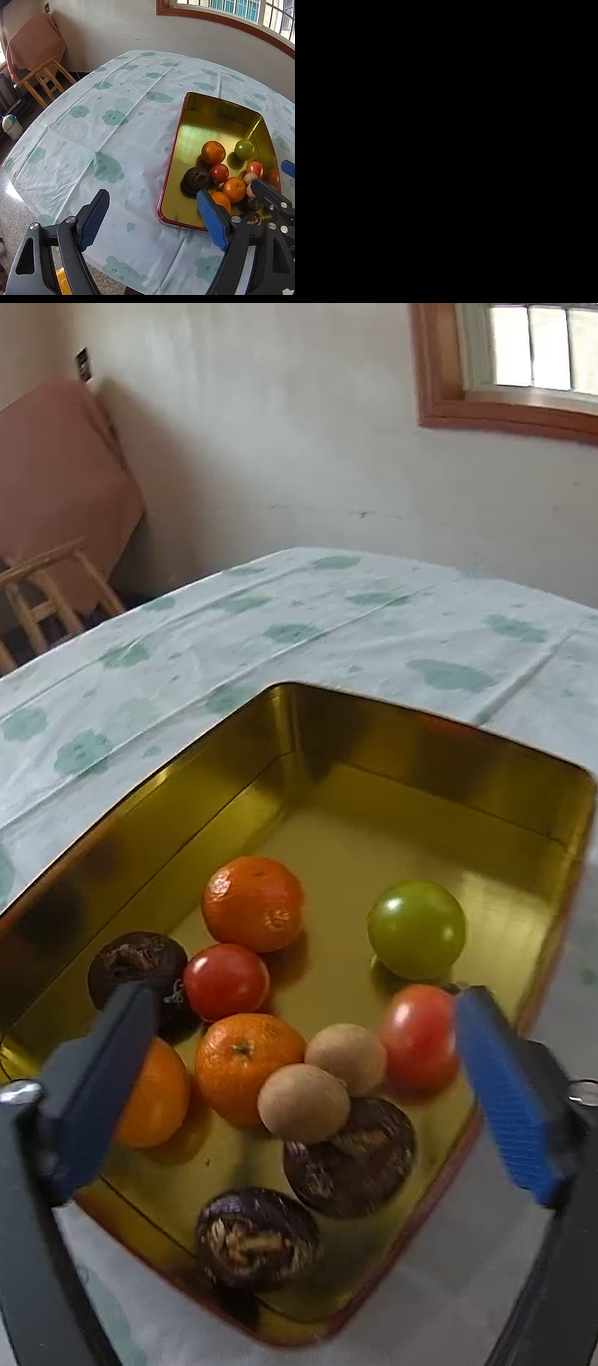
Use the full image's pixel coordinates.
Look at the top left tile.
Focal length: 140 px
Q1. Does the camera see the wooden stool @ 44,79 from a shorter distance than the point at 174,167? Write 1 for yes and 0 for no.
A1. 0

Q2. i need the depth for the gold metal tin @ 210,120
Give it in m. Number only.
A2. 0.270

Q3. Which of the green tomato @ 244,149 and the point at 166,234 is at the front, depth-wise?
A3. point at 166,234

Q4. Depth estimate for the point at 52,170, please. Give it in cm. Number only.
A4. 21.7

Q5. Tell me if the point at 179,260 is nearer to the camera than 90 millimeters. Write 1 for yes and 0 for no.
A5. 0

